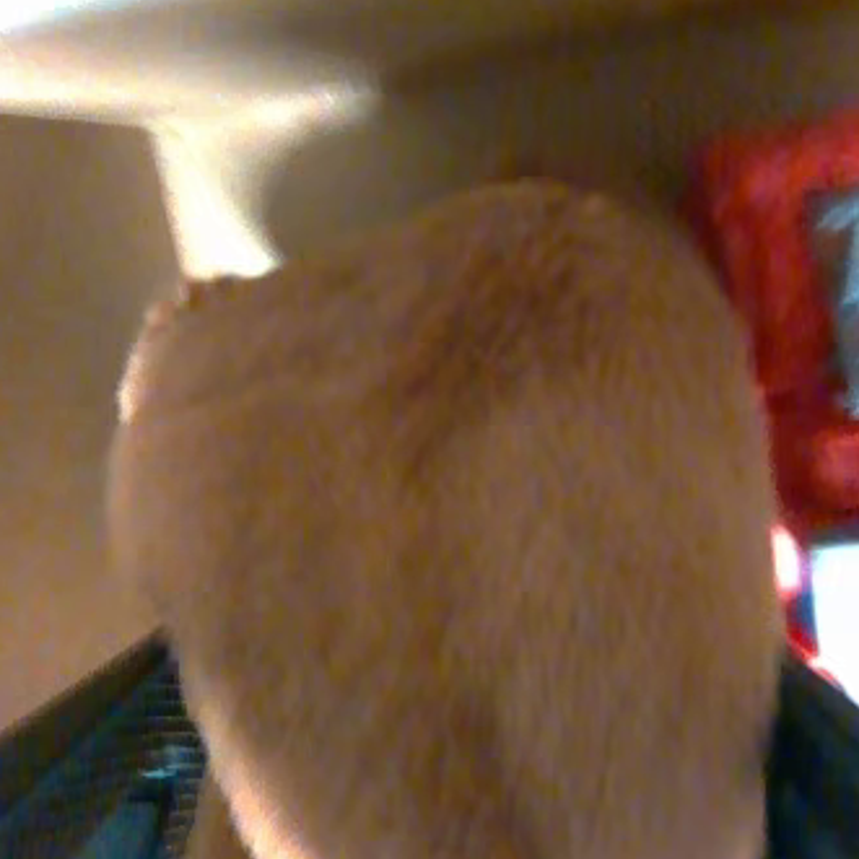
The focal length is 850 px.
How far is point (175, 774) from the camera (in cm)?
7.9
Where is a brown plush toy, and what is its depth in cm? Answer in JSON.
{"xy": [445, 507], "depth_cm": 7.4}
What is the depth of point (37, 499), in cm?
11.3
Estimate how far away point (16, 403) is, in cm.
11.2
